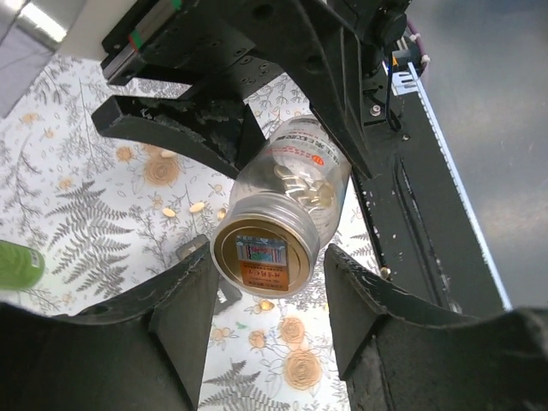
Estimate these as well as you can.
Q1. Hey, how wide's the gold cap in millimetres? Tell me briefly.
A1. Width-wise, the gold cap comes in at 38 millimeters.

Q2. how far is it the gold cap near (278, 276) to the green bottle near (21, 263)
(Unit: millimetres) Use a full sentence.
A2. The 3D distance between the gold cap near (278, 276) and the green bottle near (21, 263) comes to 352 millimeters.

